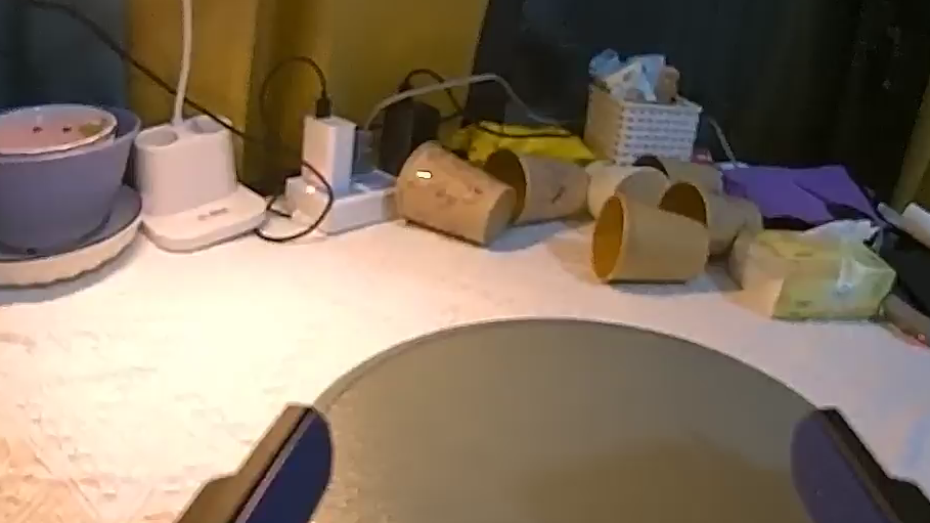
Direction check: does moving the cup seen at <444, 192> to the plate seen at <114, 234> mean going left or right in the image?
left
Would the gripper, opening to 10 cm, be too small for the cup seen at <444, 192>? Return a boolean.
false
